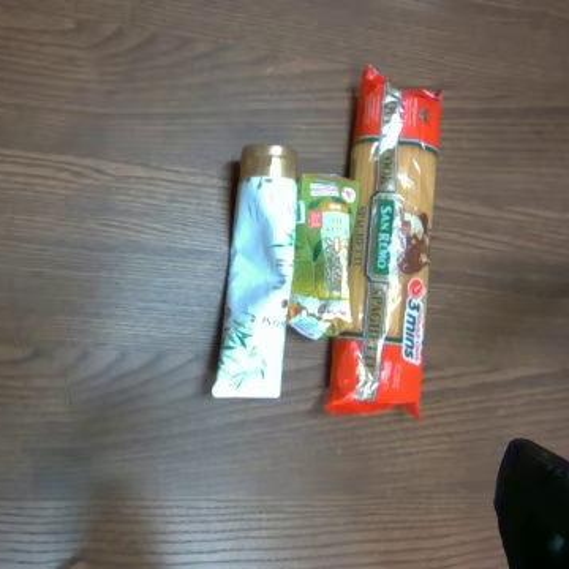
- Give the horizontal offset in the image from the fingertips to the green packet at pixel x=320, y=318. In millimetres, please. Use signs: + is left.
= -84
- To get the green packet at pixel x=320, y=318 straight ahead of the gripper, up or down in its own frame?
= down
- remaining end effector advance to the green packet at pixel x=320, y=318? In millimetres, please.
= 302
